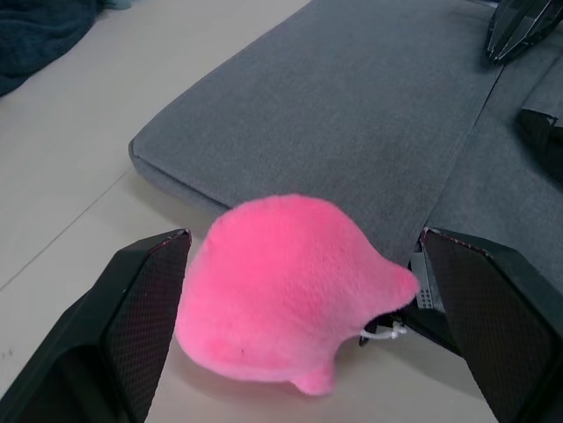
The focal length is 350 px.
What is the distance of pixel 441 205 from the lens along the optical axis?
0.190 meters

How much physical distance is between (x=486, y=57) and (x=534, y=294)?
26.0cm

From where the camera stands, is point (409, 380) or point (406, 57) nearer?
point (409, 380)

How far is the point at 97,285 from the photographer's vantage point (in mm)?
66

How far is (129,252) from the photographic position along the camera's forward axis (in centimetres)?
7.7

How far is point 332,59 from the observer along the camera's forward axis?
268 millimetres

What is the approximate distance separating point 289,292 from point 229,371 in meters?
0.046

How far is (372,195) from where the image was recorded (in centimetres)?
19.2

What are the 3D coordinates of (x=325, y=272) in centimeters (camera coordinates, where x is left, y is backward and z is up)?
(-1.7, -13.4, -2.4)

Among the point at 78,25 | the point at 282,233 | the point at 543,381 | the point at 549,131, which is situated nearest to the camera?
the point at 543,381

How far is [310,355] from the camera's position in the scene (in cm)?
14.2

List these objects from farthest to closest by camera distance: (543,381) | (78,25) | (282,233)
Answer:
(78,25) → (282,233) → (543,381)

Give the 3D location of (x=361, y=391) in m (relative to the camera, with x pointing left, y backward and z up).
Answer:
(-0.040, -0.174, -0.092)

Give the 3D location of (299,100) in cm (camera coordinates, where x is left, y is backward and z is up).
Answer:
(-1.3, -24.4, 7.7)

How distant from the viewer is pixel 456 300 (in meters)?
0.084

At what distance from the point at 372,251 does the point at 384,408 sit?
86 millimetres

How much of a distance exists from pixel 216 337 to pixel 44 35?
0.420m

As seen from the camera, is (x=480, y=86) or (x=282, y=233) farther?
(x=480, y=86)

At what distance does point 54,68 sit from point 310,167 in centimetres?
38.5

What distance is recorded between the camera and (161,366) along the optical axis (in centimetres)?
7.9

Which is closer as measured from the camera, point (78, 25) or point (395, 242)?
point (395, 242)

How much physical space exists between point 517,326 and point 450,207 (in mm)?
137

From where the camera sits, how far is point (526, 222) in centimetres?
18.4
